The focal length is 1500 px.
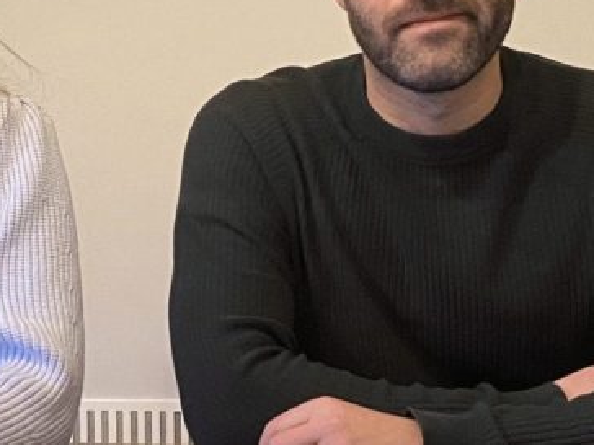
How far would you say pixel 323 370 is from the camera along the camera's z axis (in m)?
1.43

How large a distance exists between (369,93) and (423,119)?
0.07 m

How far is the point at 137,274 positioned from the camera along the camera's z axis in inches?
101

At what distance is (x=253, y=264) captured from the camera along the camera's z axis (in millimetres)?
1506

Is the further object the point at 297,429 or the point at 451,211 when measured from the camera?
the point at 451,211

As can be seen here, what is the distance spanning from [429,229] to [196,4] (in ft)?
3.45

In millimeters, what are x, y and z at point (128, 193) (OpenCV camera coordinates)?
(-290, -50, 2557)

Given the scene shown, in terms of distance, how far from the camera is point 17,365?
4.54ft

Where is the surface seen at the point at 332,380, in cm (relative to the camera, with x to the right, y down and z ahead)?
(3, 15, 141)

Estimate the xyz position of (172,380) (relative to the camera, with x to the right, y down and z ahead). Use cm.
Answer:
(-22, 27, 259)

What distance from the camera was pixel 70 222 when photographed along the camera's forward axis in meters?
1.54

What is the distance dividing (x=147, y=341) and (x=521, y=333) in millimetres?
1110

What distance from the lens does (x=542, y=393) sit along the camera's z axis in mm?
1409

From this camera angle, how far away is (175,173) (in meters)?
2.57

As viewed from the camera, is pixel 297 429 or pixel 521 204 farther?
pixel 521 204

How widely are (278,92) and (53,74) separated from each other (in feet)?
3.15

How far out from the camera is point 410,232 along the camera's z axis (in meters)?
1.59

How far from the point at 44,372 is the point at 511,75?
618 millimetres

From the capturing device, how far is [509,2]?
5.28ft

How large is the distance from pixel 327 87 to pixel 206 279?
0.30 m
